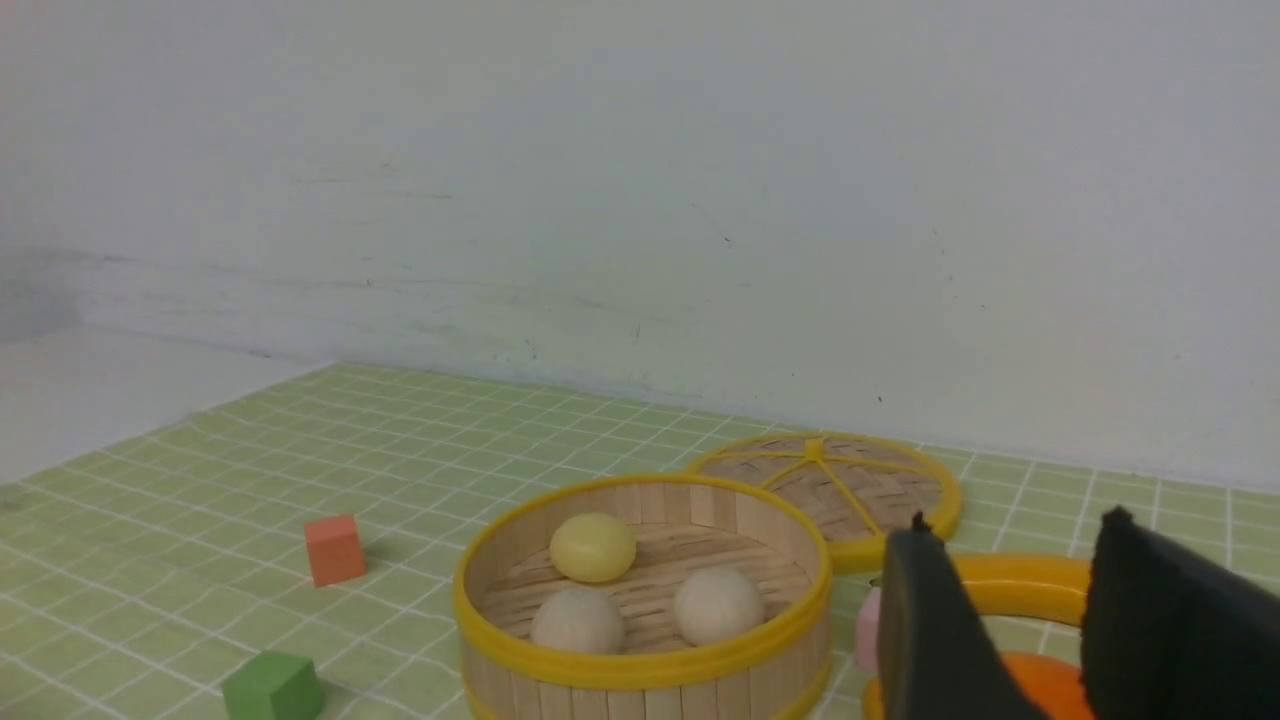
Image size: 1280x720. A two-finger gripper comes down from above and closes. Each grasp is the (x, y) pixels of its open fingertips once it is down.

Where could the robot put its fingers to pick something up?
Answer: [[320, 589], [368, 537]]

